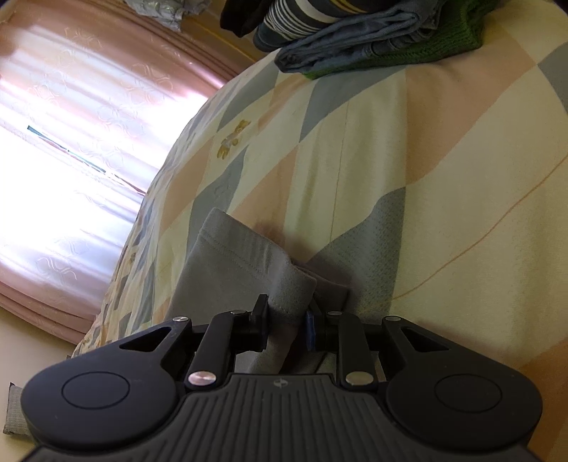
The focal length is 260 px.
1. Which of the spot at (75, 142) or the spot at (333, 339) is the shorter distance from the camera?
The spot at (333, 339)
2. How far is the spot at (246, 59) located from the spot at (75, 142)?
Approx. 1368 millimeters
3. How far is the spot at (246, 59) from where the picture was taken?
Approx. 1611 millimeters
